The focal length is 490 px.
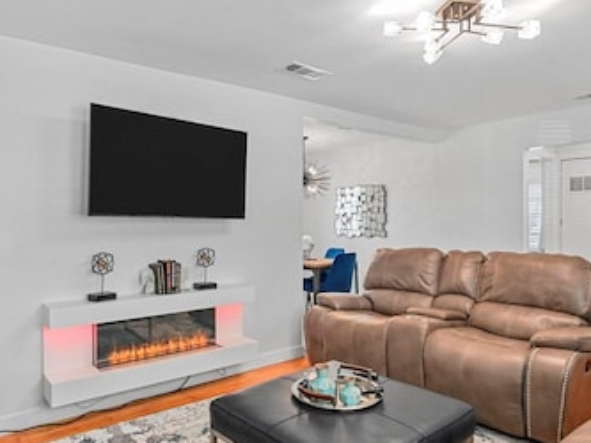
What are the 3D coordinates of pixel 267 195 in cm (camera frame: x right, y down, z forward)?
(-26, -22, 421)

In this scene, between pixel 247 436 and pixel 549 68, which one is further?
pixel 549 68

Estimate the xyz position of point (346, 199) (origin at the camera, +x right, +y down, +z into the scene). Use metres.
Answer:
(0.78, -0.34, 7.55)

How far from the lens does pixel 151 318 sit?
3.40 metres

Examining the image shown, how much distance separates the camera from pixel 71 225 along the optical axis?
10.2ft

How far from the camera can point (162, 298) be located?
132 inches

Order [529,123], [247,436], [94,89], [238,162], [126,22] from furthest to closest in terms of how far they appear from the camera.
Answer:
1. [529,123]
2. [238,162]
3. [94,89]
4. [126,22]
5. [247,436]

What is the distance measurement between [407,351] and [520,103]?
111 inches

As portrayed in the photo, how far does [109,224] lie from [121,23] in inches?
51.1

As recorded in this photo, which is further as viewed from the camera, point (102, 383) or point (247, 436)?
point (102, 383)

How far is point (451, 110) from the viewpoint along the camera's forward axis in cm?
500

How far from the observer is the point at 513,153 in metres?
5.42

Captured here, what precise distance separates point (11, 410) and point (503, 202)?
5.01 m

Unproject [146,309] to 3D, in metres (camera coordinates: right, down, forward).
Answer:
(-1.02, 0.60, 3.26)

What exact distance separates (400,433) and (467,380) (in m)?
1.33

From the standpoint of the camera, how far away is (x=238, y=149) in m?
3.86

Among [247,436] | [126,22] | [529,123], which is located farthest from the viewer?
[529,123]

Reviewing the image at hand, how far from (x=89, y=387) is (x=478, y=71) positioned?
11.4 feet

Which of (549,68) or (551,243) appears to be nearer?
(549,68)

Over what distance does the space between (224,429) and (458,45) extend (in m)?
2.67

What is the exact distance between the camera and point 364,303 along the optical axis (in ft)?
13.3

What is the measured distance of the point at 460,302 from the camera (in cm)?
366

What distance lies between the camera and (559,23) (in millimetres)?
2787
